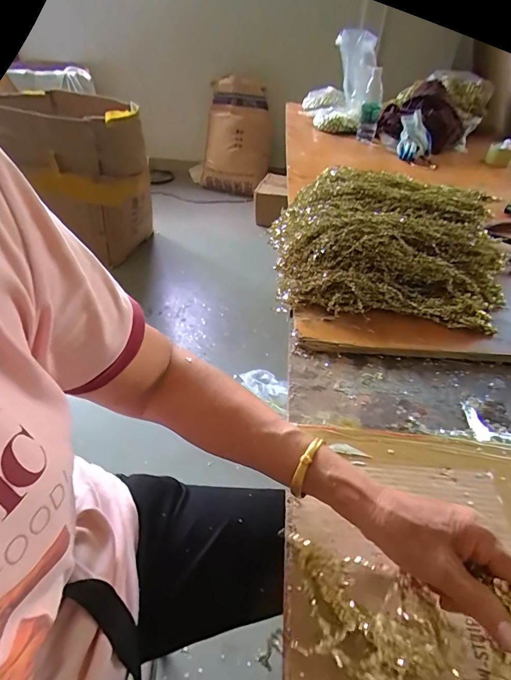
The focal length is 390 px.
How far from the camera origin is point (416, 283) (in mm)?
604

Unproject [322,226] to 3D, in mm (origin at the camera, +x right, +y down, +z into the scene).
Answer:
(102, -173, 591)

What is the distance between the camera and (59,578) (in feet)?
0.803

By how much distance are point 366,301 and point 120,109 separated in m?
1.248

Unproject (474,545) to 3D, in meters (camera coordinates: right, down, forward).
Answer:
(0.147, 0.138, 0.259)

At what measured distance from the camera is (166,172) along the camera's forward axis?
2.528 m

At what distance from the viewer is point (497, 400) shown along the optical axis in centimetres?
49.4

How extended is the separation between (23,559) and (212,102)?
2302 mm

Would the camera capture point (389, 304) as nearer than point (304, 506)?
No

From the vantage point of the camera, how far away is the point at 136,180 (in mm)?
1571

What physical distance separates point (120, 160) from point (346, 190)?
3.893ft

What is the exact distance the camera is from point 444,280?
587 mm

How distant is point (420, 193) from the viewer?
2.004ft

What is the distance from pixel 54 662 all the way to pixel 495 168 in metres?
1.539

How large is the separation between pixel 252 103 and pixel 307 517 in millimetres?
2074

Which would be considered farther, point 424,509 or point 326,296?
point 326,296

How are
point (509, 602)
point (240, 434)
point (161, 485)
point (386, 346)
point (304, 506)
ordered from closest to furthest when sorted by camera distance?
point (509, 602)
point (240, 434)
point (304, 506)
point (161, 485)
point (386, 346)

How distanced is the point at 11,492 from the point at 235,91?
214.3 centimetres

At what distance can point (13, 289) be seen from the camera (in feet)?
0.664

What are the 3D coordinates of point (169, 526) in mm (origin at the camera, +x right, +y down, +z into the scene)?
(-92, 200, 415)

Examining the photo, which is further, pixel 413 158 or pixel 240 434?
pixel 413 158

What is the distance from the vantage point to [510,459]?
0.417 meters

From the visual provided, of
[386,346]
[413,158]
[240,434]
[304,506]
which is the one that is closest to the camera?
[240,434]
